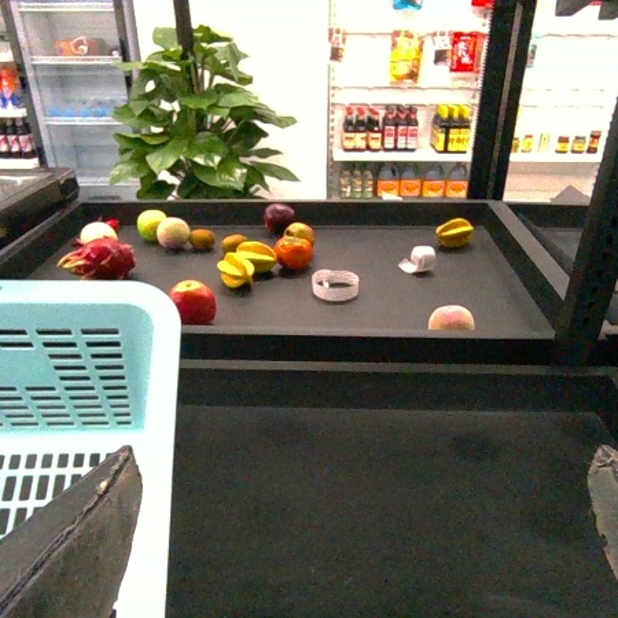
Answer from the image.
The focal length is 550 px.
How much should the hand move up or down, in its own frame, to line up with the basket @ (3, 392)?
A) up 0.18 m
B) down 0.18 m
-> B
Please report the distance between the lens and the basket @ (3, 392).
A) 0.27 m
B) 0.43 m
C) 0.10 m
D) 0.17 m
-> B
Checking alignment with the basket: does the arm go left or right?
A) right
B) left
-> B
